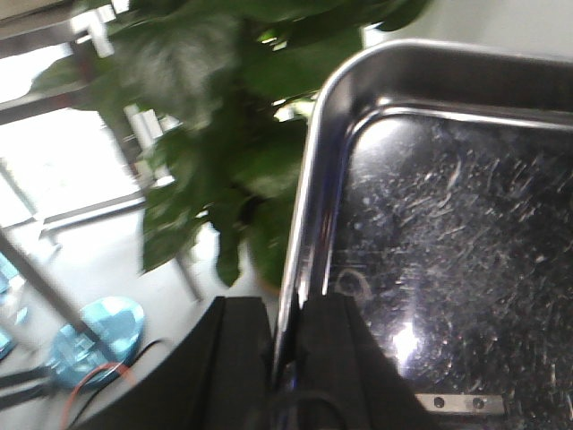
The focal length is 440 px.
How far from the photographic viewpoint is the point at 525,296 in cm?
16.5

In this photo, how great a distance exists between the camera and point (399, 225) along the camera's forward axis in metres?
0.173

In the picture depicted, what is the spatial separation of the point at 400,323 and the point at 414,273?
20 millimetres

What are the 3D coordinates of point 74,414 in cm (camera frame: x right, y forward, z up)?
(-54.4, 120.3, -59.2)

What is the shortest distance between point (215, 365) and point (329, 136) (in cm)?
10.3

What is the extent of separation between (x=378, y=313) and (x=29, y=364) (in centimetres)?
149.8

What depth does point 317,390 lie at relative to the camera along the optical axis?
78 mm

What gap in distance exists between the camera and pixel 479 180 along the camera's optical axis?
178 millimetres

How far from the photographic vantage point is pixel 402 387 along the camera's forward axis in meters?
0.077

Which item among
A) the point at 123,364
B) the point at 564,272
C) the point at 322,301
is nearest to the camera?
the point at 322,301

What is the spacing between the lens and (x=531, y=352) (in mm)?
159

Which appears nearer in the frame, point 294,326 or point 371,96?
point 294,326

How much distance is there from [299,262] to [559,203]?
11.2 cm

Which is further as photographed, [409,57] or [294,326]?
[409,57]

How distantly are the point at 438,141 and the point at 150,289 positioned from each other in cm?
140.7

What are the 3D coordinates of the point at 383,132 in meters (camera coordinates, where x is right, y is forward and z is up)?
(0.045, 0.185, 0.026)

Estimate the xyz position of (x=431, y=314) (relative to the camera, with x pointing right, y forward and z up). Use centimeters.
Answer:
(5.7, 16.3, -4.4)

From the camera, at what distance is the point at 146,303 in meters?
1.429

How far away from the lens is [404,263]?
0.169 meters

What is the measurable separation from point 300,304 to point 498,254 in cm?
9.5

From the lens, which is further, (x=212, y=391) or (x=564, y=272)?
(x=564, y=272)

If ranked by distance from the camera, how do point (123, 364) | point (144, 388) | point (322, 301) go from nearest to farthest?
point (144, 388) < point (322, 301) < point (123, 364)

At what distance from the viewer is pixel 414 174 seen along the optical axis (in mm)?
179
